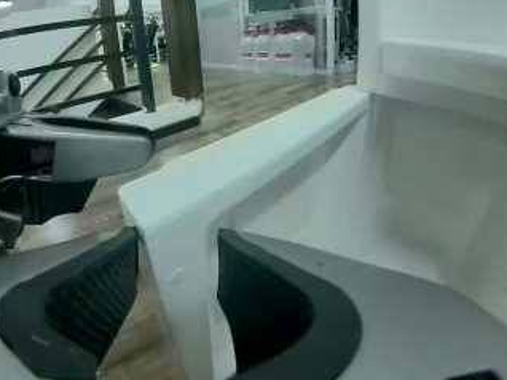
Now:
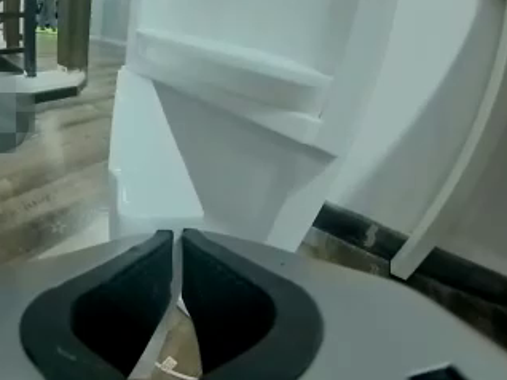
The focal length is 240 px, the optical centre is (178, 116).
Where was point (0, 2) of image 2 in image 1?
[101, 45]
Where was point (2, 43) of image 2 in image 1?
[108, 85]
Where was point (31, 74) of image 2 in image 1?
[150, 109]
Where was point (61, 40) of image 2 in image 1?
[173, 71]
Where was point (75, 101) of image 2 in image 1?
[200, 131]
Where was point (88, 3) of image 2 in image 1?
[195, 30]
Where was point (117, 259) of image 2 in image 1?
on the gripper
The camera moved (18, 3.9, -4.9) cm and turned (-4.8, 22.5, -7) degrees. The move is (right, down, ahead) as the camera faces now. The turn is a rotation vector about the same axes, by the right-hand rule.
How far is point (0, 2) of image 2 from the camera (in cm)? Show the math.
Match in image 1: (101, 45)
Lens distortion: too large to triangulate
Depth ≈ 196.0 cm
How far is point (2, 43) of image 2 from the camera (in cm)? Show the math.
Match in image 1: (108, 85)
Lens distortion: too large to triangulate
Depth ≈ 211.6 cm
